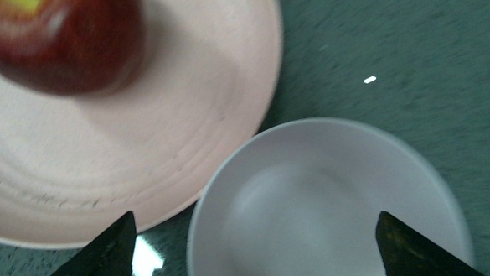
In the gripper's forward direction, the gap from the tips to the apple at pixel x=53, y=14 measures 6.5 centimeters.
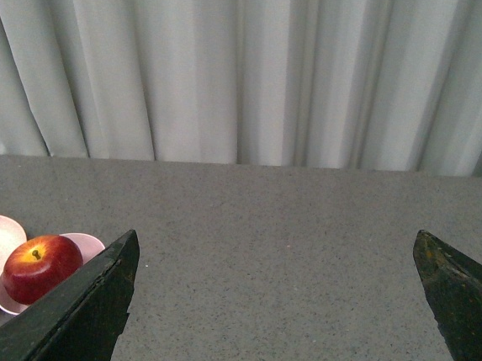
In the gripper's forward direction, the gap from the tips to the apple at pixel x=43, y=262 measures 17.9 centimeters.
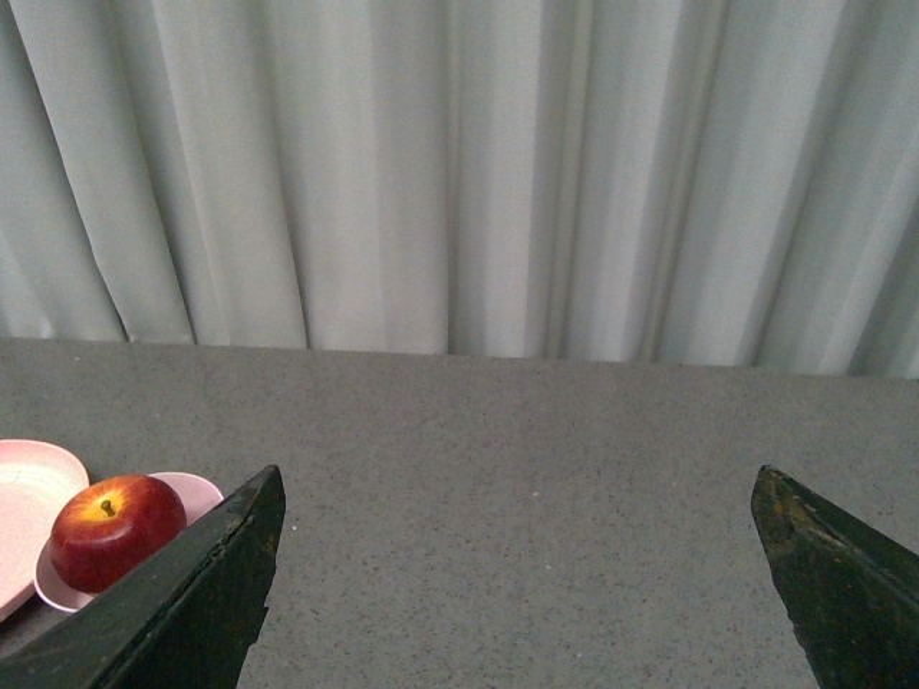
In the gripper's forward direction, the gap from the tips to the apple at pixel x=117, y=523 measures 17.7 centimeters.
